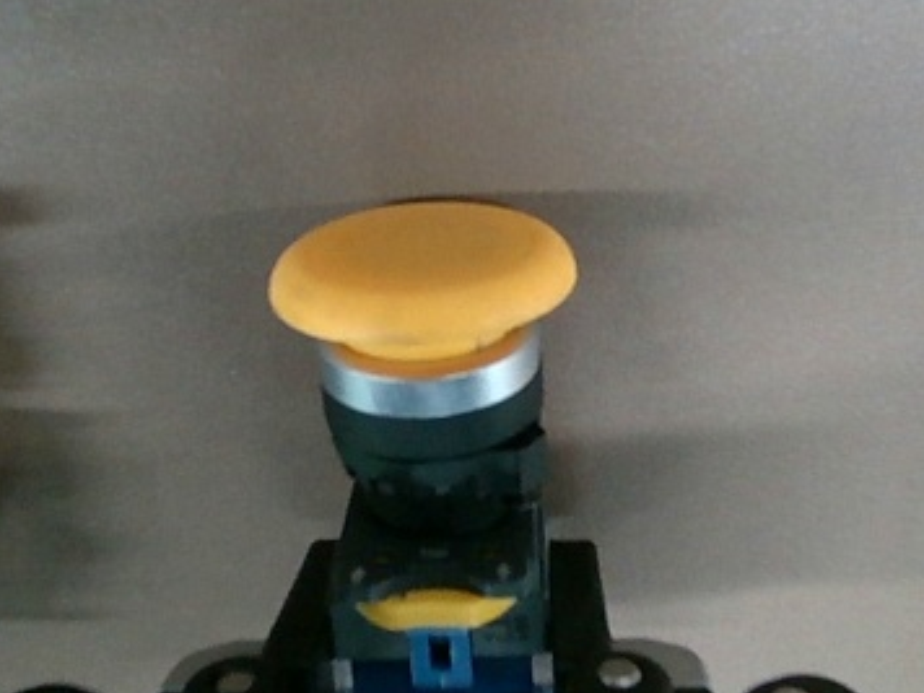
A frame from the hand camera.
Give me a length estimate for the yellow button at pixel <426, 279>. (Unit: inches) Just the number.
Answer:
1.5
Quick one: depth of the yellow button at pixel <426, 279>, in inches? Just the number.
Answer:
4.9
